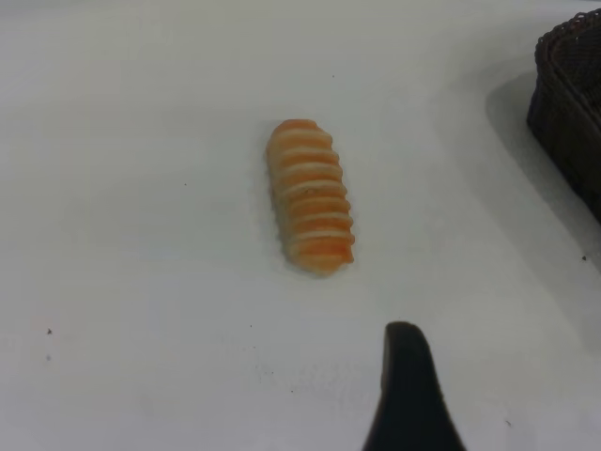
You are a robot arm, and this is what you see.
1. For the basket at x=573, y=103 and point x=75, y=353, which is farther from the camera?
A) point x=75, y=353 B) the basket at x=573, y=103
B
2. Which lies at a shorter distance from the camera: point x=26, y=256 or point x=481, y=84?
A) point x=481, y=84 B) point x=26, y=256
B
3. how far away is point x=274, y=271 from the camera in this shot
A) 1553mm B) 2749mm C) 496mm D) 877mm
C
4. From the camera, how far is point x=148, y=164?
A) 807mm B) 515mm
B
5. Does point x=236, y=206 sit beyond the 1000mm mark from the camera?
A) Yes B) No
B
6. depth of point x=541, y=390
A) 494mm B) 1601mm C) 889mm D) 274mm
A
